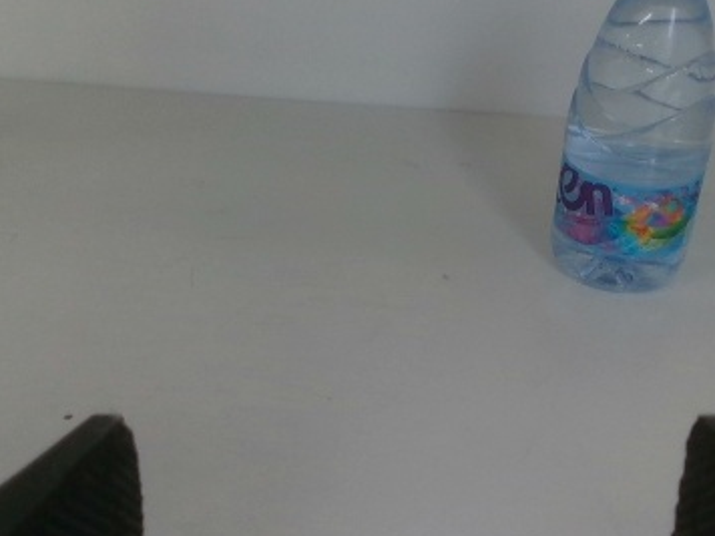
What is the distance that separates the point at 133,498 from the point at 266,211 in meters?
0.39

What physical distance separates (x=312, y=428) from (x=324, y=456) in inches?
0.62

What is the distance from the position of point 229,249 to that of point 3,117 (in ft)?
0.78

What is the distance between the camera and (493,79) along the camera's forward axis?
0.61m

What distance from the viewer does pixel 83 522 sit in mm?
99

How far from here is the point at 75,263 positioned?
455 millimetres

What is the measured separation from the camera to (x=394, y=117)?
24.22 inches

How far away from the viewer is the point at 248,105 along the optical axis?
2.074 ft

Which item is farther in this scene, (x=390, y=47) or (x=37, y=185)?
(x=390, y=47)

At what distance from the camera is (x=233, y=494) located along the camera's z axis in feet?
1.08

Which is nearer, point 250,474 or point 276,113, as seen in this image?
point 250,474

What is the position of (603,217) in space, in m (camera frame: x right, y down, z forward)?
(0.112, -0.023, 0.414)

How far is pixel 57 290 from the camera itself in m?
0.44

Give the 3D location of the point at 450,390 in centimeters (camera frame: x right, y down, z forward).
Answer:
(3.9, 5.1, 37.7)

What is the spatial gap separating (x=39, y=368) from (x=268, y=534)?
0.445ft

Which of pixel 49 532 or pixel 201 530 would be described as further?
pixel 201 530

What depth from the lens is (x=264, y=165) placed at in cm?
55.1

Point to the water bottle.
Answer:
(637,125)
